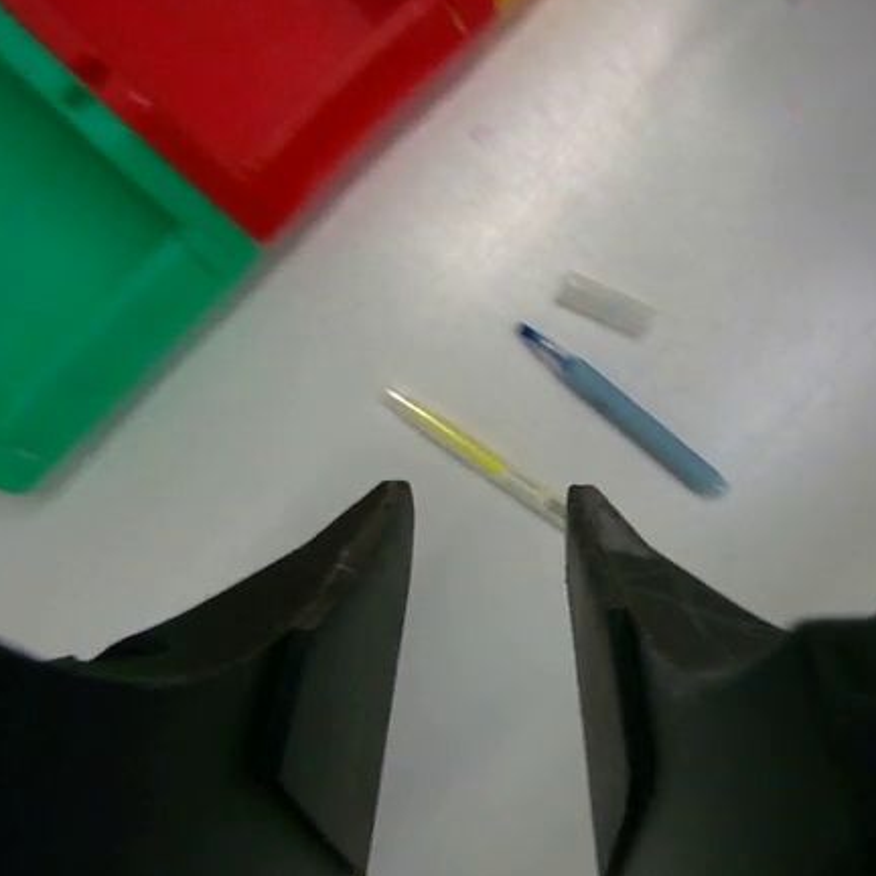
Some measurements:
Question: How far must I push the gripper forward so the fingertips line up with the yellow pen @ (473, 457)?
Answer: 10.4 cm.

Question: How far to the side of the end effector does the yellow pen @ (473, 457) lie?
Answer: Left: 1.1 cm.

